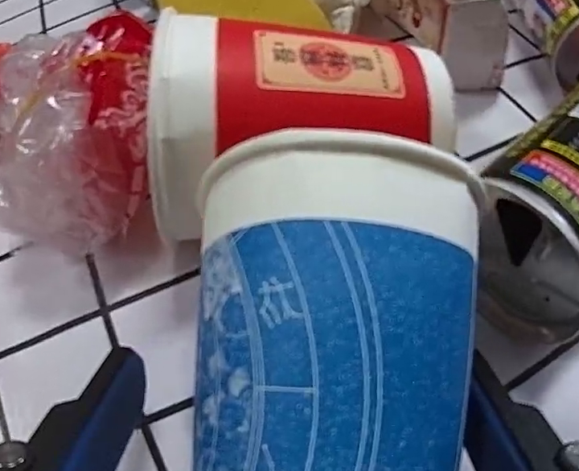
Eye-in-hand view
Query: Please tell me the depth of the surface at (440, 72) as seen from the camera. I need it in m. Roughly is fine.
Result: Approximately 0.13 metres.
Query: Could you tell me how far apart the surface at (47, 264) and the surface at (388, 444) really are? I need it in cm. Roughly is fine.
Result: Close to 13 centimetres.
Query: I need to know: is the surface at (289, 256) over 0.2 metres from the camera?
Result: No.
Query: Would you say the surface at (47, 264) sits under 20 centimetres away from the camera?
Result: Yes.
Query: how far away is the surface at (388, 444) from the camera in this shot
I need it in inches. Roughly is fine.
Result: Somewhere near 3 inches.
